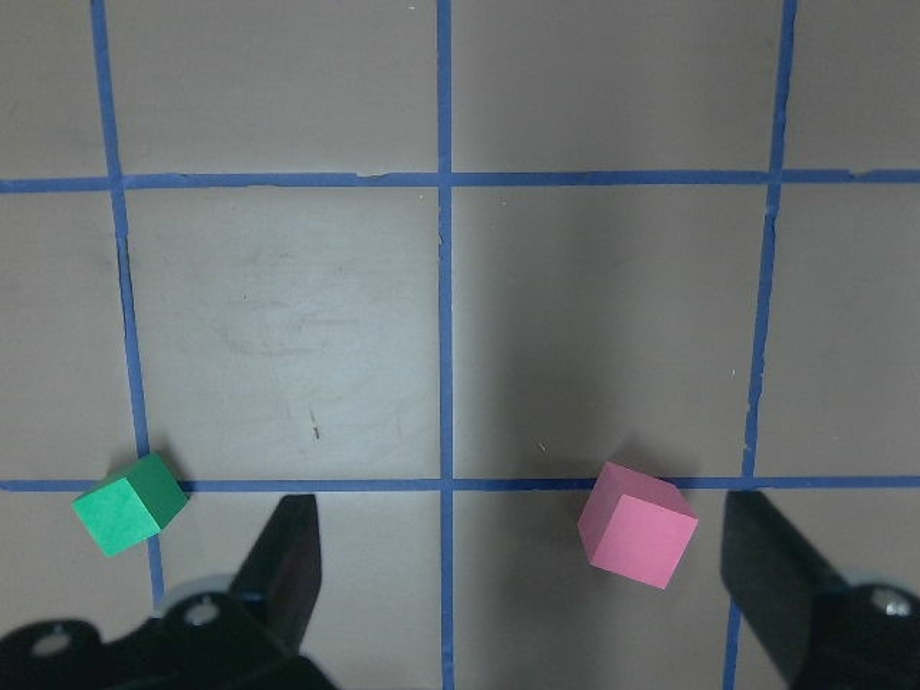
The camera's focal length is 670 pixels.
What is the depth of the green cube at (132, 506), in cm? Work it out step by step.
True span ≈ 5.2 cm
Edges: (111, 474), (152, 535)
Apparent span = sqrt((152 - 111)^2 + (535 - 474)^2) = 73 px
Distance from the camera = focal length * true span / apparent span = 670 * 5.2 / 73 = 47.7 cm
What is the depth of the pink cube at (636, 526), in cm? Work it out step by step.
True span ≈ 7.7 cm
Edges: (587, 505), (685, 547)
Apparent span = sqrt((685 - 587)^2 + (547 - 505)^2) = 107 px
Distance from the camera = focal length * true span / apparent span = 670 * 7.7 / 107 = 48.2 cm
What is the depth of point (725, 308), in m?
0.50
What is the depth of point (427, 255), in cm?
49.0
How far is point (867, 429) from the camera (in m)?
0.52
